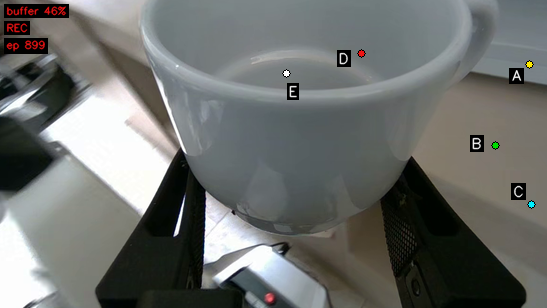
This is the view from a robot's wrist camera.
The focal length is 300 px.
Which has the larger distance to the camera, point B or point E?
Point B
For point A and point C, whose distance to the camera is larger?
Point A
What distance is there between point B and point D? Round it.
26 cm
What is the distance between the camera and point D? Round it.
11 cm
